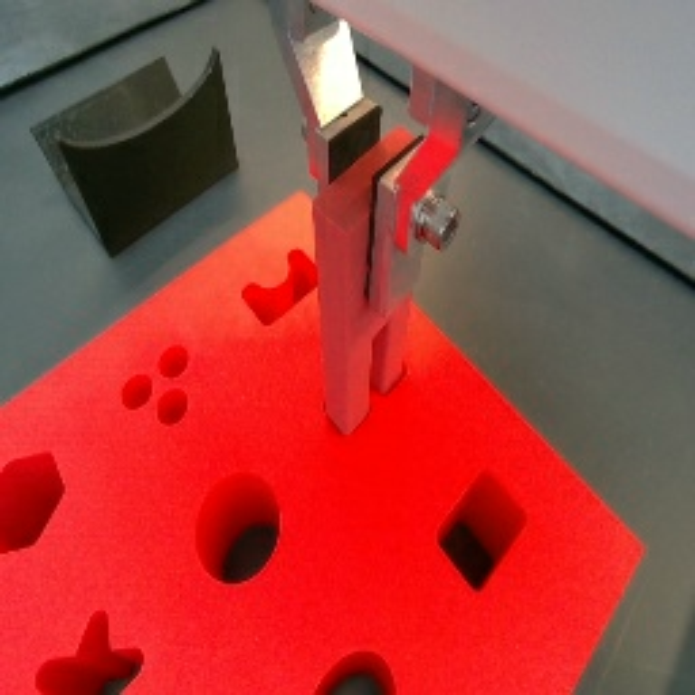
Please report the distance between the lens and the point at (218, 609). About 161 millimeters from the camera.
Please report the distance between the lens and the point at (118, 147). About 278 millimeters from the camera.
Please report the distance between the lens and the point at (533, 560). About 169 millimeters from the camera.
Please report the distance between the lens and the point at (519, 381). About 265 millimeters from the camera.
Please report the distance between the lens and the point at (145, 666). About 152 millimeters from the camera.
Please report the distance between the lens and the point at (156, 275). About 305 millimeters from the camera.
